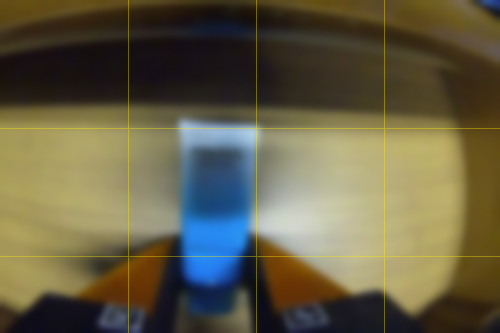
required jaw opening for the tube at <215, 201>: 3.5 cm
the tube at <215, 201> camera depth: 12.7 cm
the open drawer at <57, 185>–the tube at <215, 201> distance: 11.3 cm
